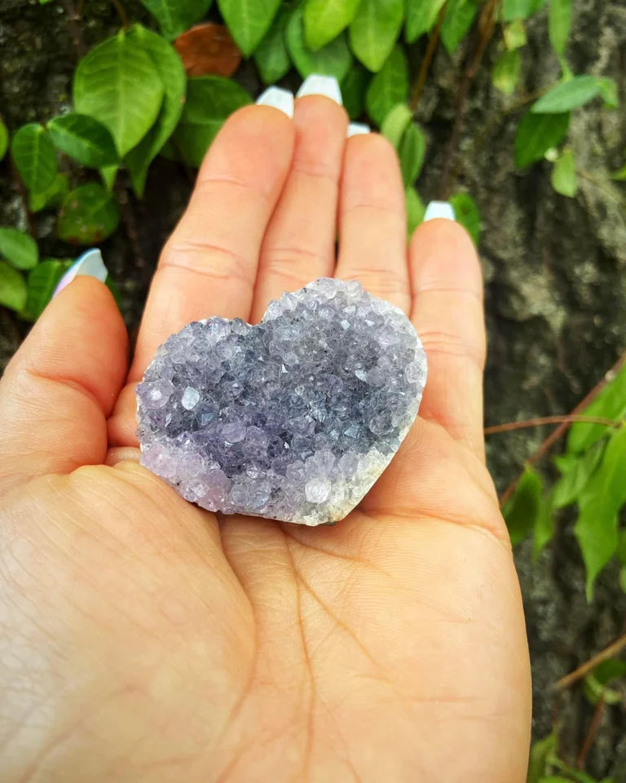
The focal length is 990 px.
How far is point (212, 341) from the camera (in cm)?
18.6
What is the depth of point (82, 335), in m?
0.182
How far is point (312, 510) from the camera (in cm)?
17.6
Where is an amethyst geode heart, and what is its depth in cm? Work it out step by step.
Position in the image: (284, 404)
Endpoints: (142, 456), (423, 353)
Size in pixels = √((423 − 142)² + (456 − 353)²) = 299 px
Actual size ≈ 5.5 cm
Distance = focal length × actual size ÷ size in pixels = 990 × 5.5 ÷ 299 = 18.2 cm
